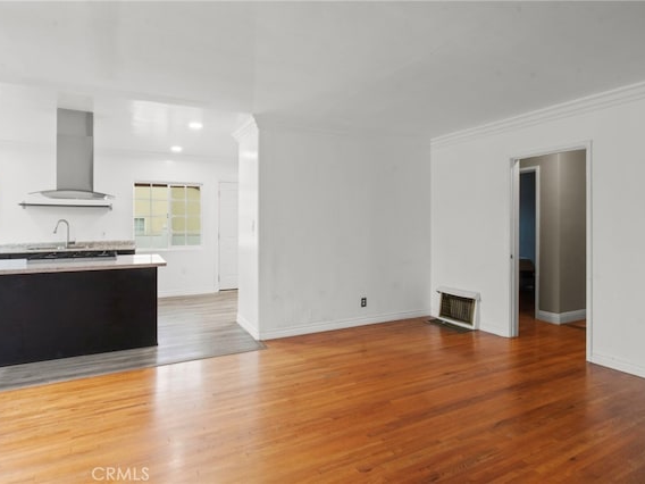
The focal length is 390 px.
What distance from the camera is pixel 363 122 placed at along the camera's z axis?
453cm

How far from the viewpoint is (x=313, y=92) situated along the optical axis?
3507mm

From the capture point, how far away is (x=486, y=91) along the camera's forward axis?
3.50 meters

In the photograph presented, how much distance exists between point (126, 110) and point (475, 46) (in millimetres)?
3449

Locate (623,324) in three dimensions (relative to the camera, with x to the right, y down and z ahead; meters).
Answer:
(2.68, 0.73, 3.50)

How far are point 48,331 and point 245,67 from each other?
10.1ft

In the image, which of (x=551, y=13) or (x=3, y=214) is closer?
(x=551, y=13)

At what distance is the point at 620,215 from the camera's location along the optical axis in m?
3.49

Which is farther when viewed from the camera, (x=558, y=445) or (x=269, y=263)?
(x=269, y=263)

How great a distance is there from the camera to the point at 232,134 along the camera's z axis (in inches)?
203

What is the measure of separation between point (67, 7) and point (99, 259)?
107 inches

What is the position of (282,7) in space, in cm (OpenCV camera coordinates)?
(-23, -131, 216)

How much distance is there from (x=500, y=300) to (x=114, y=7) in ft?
14.9

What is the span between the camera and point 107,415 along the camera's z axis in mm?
2609

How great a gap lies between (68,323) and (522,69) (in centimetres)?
460

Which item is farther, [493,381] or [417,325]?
[417,325]

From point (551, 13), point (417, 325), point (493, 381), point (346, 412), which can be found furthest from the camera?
point (417, 325)

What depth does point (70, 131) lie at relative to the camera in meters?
4.13

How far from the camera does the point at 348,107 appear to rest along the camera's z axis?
395 centimetres

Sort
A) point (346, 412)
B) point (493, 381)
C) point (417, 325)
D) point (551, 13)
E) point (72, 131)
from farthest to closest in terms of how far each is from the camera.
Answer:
1. point (417, 325)
2. point (72, 131)
3. point (493, 381)
4. point (346, 412)
5. point (551, 13)

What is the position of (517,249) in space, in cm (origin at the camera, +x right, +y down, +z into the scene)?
(223, 8, 450)

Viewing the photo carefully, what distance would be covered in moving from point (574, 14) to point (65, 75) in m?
3.59

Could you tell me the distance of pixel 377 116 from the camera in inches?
169
